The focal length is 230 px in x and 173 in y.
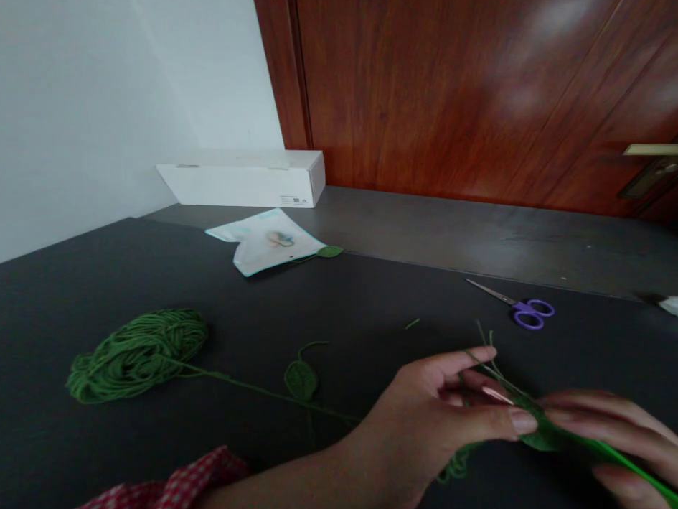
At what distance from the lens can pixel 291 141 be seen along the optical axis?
26.91 inches

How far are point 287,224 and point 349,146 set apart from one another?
15.96 inches

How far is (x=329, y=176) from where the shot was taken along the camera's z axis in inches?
30.18

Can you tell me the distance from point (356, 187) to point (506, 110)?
45.4 cm

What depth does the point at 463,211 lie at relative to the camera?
59.1 centimetres

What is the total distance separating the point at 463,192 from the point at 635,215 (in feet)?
1.436

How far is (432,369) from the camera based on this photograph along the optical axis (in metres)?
0.168

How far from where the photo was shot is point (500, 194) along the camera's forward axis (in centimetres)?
60.3

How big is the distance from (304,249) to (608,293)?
502 millimetres

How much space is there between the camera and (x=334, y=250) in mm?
420

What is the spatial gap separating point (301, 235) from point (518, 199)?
625 millimetres

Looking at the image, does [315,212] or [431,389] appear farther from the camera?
[315,212]

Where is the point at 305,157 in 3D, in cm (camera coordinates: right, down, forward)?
(-8.6, -33.7, 59.8)

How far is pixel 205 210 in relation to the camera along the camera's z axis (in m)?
0.591

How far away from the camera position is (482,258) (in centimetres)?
39.3

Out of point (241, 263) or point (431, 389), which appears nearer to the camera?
point (431, 389)

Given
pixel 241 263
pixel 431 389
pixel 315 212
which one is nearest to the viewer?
pixel 431 389

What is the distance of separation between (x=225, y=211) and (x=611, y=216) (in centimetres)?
101.8

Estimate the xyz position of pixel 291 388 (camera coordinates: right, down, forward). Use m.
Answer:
(-0.045, 0.171, 0.229)

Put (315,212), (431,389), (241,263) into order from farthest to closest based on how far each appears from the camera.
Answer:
1. (315,212)
2. (241,263)
3. (431,389)

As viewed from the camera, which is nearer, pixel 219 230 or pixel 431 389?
pixel 431 389

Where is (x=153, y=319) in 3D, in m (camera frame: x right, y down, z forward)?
(-0.199, 0.093, 0.270)

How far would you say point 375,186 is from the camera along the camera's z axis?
0.726 metres
